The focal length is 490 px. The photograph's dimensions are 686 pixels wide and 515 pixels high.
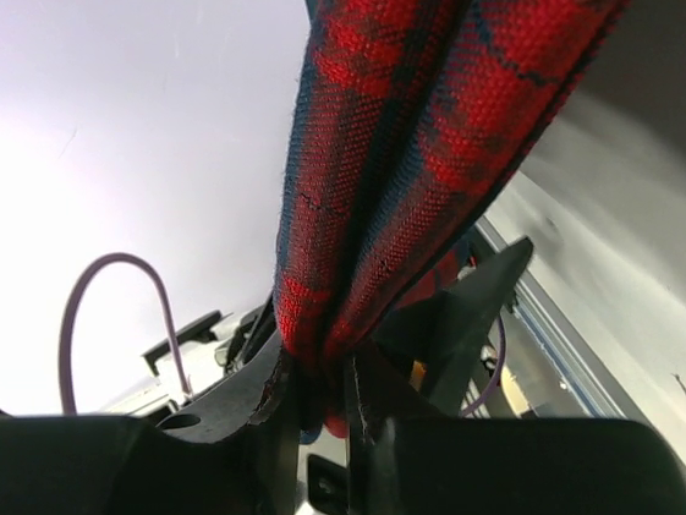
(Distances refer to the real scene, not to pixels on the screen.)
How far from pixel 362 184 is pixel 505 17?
0.034 m

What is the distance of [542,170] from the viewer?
0.204 m

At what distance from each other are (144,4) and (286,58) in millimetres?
185

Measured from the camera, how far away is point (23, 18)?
58.2 cm

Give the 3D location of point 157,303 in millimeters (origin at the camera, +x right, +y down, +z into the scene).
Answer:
(-315, 79, 816)

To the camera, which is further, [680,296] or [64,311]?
[64,311]

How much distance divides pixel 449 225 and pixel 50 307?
2.822 ft

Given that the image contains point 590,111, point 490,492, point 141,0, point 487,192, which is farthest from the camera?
point 141,0

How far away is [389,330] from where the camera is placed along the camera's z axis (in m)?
0.274

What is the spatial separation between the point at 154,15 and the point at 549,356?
0.598m

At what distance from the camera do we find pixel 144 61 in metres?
0.630

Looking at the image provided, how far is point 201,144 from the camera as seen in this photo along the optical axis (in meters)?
0.699

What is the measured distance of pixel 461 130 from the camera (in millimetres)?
73

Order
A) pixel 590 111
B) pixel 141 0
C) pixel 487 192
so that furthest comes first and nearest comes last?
pixel 141 0, pixel 590 111, pixel 487 192

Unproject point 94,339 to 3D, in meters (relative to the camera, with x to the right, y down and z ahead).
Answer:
(-0.429, 0.142, 0.829)

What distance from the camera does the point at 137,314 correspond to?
821mm

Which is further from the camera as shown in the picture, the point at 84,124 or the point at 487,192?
the point at 84,124

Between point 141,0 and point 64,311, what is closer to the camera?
point 141,0

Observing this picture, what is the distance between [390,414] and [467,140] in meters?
0.044

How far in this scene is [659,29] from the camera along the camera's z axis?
9.4 centimetres

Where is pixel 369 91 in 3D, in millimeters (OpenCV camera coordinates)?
(4, -26, 75)

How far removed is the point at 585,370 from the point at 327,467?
0.187m

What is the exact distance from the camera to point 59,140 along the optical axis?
65.2 centimetres
